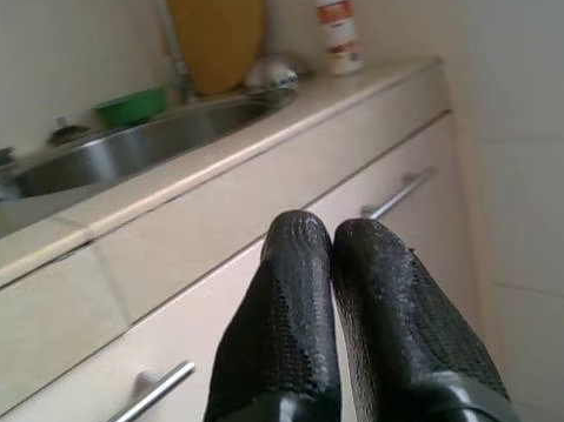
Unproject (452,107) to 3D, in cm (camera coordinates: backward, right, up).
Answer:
(-69.0, 24.8, 15.1)

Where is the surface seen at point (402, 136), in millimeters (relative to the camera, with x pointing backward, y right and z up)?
(-612, 154, 95)

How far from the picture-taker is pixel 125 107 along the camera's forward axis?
849 millimetres

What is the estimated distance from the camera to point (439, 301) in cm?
6.9

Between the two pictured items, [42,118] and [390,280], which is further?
[42,118]

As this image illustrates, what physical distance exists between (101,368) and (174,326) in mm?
65

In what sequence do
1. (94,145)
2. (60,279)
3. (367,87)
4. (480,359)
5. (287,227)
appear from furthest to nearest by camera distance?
(94,145) > (367,87) > (60,279) > (287,227) > (480,359)

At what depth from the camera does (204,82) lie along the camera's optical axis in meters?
0.943

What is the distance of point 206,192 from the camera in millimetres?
426

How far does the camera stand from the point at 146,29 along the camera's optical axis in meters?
0.970

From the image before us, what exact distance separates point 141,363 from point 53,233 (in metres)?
0.124

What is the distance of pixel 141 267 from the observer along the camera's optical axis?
1.276 ft

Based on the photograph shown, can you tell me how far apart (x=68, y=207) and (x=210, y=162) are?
0.414 ft

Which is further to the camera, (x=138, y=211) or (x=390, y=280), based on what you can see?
(x=138, y=211)

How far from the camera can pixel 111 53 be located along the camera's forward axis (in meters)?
0.928

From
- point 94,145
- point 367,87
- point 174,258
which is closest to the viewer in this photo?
point 174,258

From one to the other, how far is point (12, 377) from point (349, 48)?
1.916 ft

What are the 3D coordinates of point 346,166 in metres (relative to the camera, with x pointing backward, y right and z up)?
(-0.548, 0.073, 0.051)

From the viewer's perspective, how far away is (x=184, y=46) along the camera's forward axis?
3.094 ft

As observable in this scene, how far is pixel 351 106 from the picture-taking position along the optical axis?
1.785 feet

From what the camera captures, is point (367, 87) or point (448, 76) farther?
point (448, 76)

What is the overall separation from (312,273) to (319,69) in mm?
790

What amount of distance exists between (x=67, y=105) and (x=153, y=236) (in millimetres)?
613
